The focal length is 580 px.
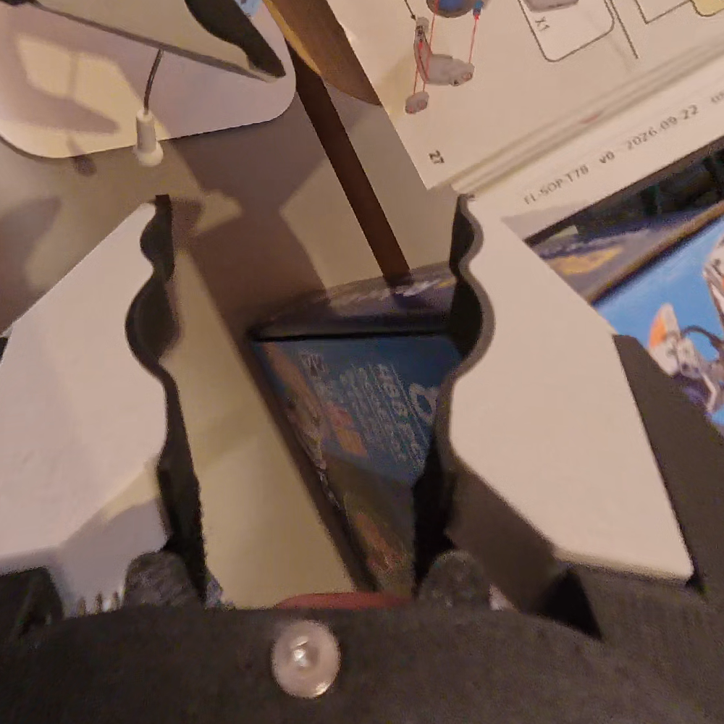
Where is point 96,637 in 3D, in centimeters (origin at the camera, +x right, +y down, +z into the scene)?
(-2.3, 2.3, 5.4)

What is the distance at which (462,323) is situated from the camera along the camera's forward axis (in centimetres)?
10.9

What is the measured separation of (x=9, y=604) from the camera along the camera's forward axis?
59 mm

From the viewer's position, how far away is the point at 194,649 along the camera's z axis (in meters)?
0.05

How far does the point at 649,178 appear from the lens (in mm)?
162

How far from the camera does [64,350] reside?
0.08 metres

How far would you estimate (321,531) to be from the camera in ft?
1.10

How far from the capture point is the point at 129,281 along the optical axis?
0.10 metres

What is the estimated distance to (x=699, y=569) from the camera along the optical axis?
0.225 ft

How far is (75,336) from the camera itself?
86 mm
